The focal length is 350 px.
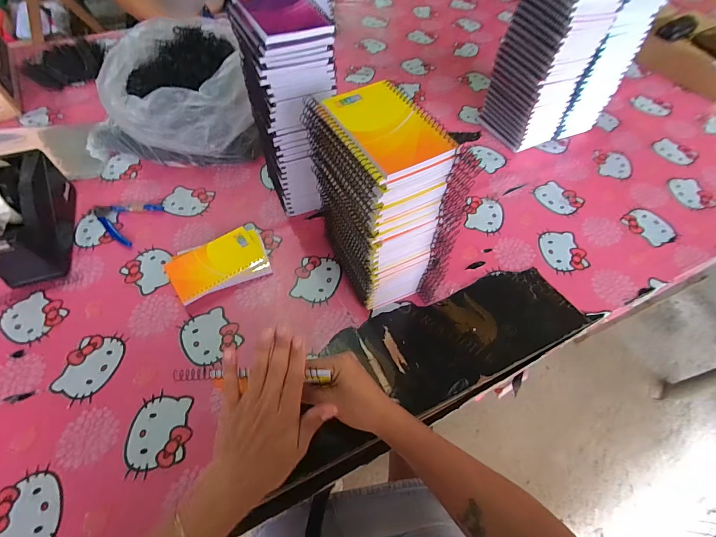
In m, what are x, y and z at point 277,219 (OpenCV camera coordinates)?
(-0.141, -0.086, 0.610)

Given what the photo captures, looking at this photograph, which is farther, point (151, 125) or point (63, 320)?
point (151, 125)

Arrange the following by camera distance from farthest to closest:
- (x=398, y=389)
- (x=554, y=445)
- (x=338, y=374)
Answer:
(x=554, y=445) > (x=398, y=389) > (x=338, y=374)

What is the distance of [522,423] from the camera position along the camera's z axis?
1.266 meters

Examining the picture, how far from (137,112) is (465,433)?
135.4cm

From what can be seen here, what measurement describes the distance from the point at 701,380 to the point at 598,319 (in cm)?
124.7

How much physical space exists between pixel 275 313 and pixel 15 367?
1.122 ft

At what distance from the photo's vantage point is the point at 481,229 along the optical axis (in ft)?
1.982

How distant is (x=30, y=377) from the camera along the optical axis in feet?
1.483

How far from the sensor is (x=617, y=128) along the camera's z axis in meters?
0.786

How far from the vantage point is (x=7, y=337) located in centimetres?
47.8

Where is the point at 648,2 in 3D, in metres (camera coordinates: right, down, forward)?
(0.464, -0.424, 0.556)

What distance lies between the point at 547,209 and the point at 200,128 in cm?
64.5

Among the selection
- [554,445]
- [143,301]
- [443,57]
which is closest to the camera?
[143,301]

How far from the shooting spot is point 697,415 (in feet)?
4.493

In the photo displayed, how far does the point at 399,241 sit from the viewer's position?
0.397 m

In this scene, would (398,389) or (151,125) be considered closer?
(398,389)

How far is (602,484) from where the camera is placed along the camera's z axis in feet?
3.984

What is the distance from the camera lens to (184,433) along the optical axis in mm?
418

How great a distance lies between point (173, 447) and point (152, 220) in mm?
374

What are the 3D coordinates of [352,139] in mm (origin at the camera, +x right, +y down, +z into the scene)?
(-6, -123, 331)

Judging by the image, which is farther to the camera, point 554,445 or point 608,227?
point 554,445

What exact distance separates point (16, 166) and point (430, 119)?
0.643 meters
